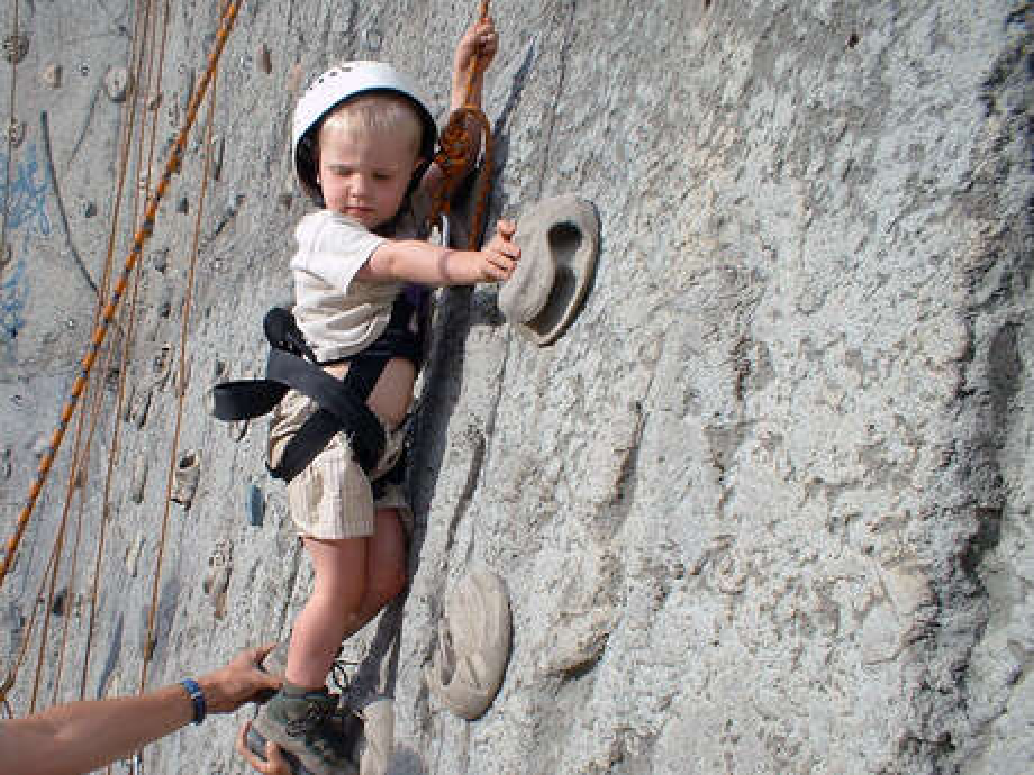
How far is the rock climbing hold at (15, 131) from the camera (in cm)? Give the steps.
Endpoints: (13, 118), (13, 147)
Real span ≈ 12.7 cm
Span in pixels = 147 - 118 = 29 px
Focal length ≈ 890 px
Distance = focal length * real span / span in pixels = 890 * 12.7 / 29 = 389.8 cm
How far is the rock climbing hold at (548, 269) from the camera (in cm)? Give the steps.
Endpoints: (572, 193), (530, 341)
Real span ≈ 17.3 cm
Span in pixels = sqrt((572 - 530)^2 + (341 - 193)^2) = 154 px
Distance = focal length * real span / span in pixels = 890 * 17.3 / 154 = 100.0 cm
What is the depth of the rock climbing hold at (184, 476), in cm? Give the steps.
Endpoints: (192, 450), (182, 507)
Real span ≈ 16.6 cm
Span in pixels = sqrt((192 - 182)^2 + (507 - 450)^2) = 58 px
Distance = focal length * real span / span in pixels = 890 * 16.6 / 58 = 254.7 cm
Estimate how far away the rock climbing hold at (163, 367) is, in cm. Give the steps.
Endpoints: (166, 343), (160, 386)
Real span ≈ 15.0 cm
Span in pixels = sqrt((166 - 160)^2 + (386 - 343)^2) = 43 px
Distance = focal length * real span / span in pixels = 890 * 15.0 / 43 = 310.5 cm
